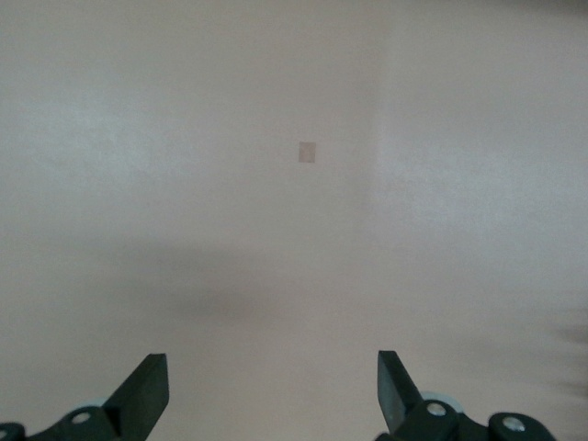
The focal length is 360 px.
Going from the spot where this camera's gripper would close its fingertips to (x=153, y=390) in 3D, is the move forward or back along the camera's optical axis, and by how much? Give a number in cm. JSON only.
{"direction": "back", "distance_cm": 2.8}

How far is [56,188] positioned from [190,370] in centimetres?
35.0

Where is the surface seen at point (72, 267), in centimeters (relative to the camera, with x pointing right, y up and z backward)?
(-35.0, -6.7, -55.0)

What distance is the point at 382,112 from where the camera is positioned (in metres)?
0.512

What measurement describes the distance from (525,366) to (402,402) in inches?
20.22

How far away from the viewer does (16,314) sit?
1.830ft

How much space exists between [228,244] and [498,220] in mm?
393

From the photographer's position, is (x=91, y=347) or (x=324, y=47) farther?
(x=91, y=347)

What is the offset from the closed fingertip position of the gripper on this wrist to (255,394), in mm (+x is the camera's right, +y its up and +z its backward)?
(-52, -195, -371)

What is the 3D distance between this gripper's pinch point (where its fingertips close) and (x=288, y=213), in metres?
0.369

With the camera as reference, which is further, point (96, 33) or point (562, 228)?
point (96, 33)

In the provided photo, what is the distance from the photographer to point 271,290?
1.738 ft

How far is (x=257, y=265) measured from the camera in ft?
1.740

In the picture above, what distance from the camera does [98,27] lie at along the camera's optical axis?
0.536 metres

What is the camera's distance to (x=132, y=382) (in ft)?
0.409

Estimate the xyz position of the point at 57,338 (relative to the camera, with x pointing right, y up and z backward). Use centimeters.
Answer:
(-37.7, -17.9, -55.5)

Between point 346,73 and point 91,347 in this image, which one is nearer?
point 346,73

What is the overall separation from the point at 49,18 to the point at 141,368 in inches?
25.00

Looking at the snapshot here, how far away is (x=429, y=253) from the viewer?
20.19 inches

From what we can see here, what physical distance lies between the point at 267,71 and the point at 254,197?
0.614ft

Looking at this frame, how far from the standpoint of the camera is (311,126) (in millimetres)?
519

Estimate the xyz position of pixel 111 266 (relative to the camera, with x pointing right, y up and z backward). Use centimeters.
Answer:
(-28.5, -6.5, -54.6)

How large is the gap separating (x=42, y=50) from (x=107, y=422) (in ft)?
2.106

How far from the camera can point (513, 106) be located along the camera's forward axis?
49.9cm

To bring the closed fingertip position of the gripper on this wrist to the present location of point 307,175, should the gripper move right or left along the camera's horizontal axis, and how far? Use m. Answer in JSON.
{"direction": "right", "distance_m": 0.026}
